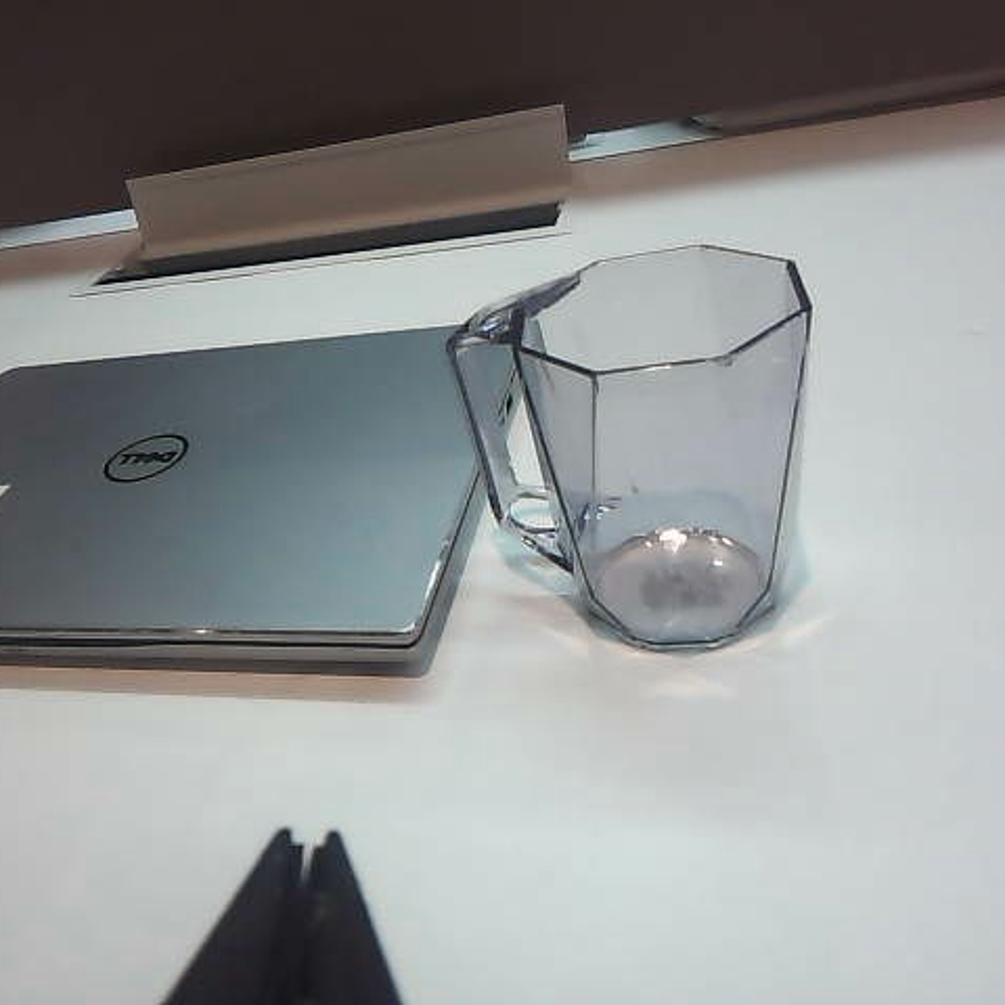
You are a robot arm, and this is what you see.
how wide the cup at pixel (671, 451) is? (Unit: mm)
98 millimeters
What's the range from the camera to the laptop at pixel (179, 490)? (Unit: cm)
40.5 centimeters
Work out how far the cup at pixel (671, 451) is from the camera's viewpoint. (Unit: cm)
25.2 centimeters
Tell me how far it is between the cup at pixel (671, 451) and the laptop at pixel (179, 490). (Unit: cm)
22.6 centimeters
